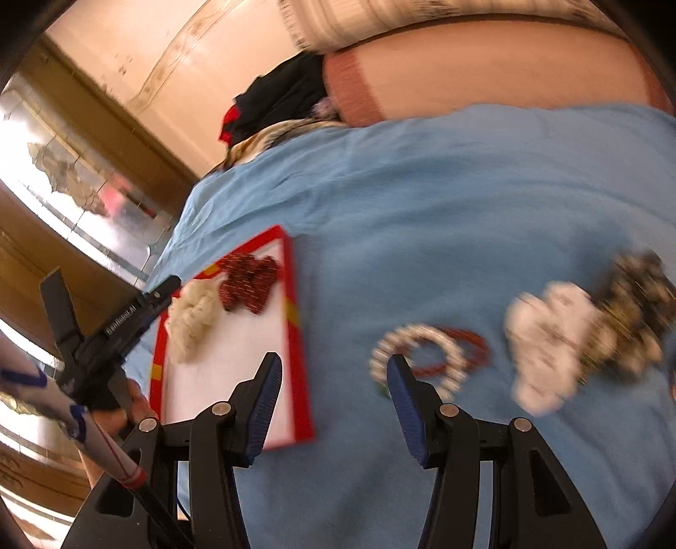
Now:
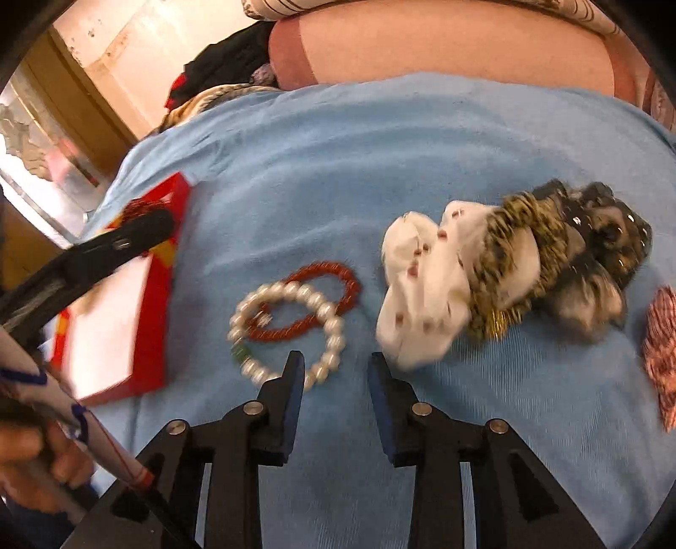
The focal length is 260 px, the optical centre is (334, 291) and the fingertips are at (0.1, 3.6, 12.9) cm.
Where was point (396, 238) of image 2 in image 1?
[518, 318]
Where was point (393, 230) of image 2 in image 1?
[514, 309]
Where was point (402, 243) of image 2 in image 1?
[525, 323]
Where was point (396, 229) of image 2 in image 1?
[517, 309]
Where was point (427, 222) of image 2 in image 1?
[541, 305]
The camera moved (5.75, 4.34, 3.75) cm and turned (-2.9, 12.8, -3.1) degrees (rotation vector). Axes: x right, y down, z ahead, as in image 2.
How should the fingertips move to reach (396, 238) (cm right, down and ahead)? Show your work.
In image 1: (518, 318)
Lens distortion: too large to triangulate
Estimated depth: about 11.9 cm
Right of the camera = (x - centre x) * depth / focal length = (396 - 334) * 11.9 / 260 = 2.8 cm
Down from the camera = (y - centre y) * depth / focal length = (238 - 291) * 11.9 / 260 = -2.4 cm
Offset = (right, down, depth) - fingertips = (2.8, -2.4, 11.9) - (0.1, 3.6, 12.9) = (2.7, -6.0, -1.0) cm
Would closing now pinch that exact spot? no
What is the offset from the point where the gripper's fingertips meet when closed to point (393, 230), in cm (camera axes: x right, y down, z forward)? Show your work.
In image 1: (514, 309)
Lens distortion: too large to triangulate
Estimated depth: about 12.4 cm
Right of the camera: about 3.0 cm
Down from the camera: about -3.0 cm
Offset = (right, down, depth) - fingertips = (3.0, -3.0, 12.4) - (0.1, 3.6, 12.9) = (2.9, -6.6, -0.5) cm
Would closing now pinch that exact spot? no
